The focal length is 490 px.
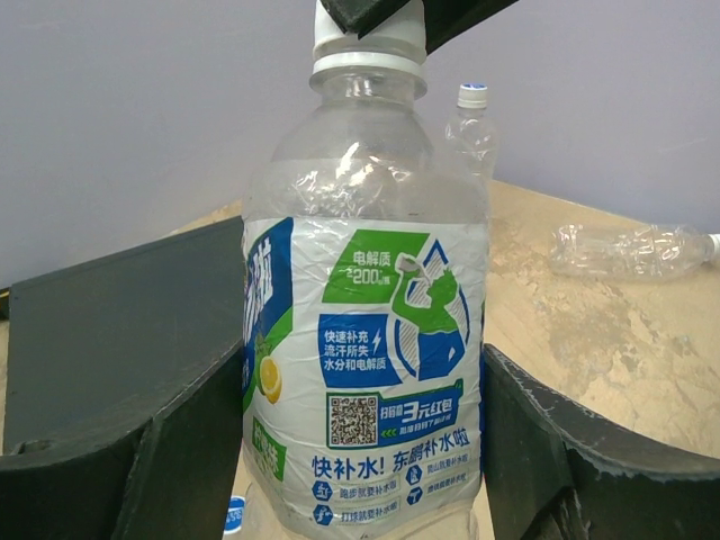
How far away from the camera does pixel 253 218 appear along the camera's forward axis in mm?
115

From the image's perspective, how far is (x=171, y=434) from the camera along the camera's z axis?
88mm

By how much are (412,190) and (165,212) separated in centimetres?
67.7

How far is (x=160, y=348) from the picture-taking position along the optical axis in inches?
18.42

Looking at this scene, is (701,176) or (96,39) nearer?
(96,39)

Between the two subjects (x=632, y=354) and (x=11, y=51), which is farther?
(x=11, y=51)

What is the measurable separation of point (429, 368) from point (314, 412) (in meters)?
0.030

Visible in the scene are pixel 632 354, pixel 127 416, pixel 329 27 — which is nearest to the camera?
pixel 127 416

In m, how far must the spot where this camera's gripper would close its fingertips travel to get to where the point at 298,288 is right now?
0.051

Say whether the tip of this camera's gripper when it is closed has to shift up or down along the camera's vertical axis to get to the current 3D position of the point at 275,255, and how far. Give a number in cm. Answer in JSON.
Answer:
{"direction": "up", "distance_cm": 2.8}

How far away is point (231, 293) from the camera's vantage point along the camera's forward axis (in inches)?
20.72

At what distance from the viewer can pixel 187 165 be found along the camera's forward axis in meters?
0.712

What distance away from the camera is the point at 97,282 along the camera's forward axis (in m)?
0.558

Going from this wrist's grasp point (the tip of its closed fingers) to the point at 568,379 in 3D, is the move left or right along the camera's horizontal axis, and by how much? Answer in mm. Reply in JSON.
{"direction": "right", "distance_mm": 198}

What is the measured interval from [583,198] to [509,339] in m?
0.381

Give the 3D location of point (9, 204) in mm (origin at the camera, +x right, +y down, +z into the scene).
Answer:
(-395, -74, 567)

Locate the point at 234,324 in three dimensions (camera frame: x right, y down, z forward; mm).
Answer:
(-123, 54, 486)

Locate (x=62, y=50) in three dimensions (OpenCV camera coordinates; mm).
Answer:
(-328, -243, 551)

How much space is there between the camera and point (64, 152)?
0.589m

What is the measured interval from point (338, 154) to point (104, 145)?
61.1 centimetres

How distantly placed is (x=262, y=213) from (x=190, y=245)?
0.532 m

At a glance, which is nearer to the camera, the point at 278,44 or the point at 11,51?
the point at 11,51

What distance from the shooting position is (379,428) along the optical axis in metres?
0.083

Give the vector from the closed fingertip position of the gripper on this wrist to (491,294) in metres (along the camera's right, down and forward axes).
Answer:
(0.153, 0.003, 0.414)

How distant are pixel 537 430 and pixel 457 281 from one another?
0.124 feet

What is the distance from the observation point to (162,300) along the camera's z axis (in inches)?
20.67

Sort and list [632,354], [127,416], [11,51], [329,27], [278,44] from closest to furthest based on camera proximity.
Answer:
1. [127,416]
2. [329,27]
3. [632,354]
4. [11,51]
5. [278,44]
